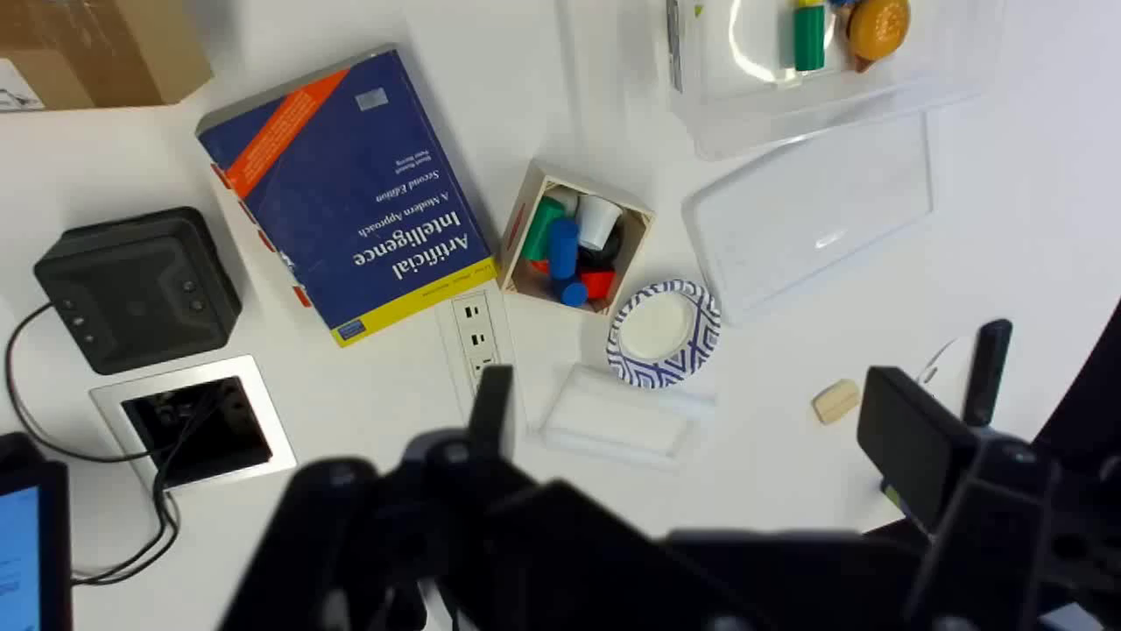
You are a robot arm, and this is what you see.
Camera distance of the thick blue book?
Options: 1873 millimetres | 576 millimetres | 319 millimetres | 1038 millimetres
Answer: 576 millimetres
For my lab report, what is the width of the thick blue book?
Options: 23 millimetres | 186 millimetres | 93 millimetres | 47 millimetres
Answer: 186 millimetres
How far apart are the patterned bowl at [663, 334] and the thick blue book at [325, 150] in real space, point to point?
Options: 263 millimetres | 457 millimetres
Answer: 457 millimetres
